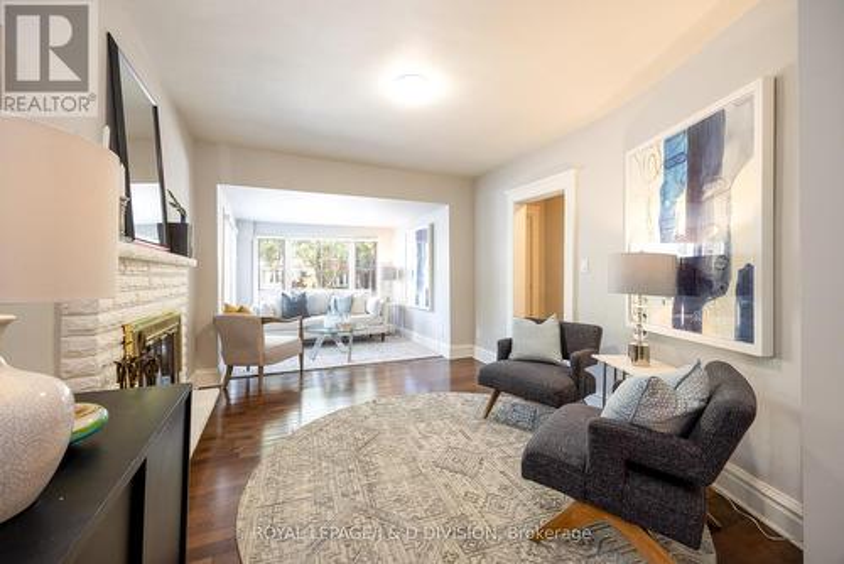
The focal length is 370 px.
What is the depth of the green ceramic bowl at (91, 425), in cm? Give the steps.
Opposite edges: (79, 402), (79, 442)
True span ≈ 10.0 cm
Apparent span = 442 - 402 = 40 px
Distance from the camera = focal length * true span / apparent span = 370 * 10.0 / 40 = 92.5 cm
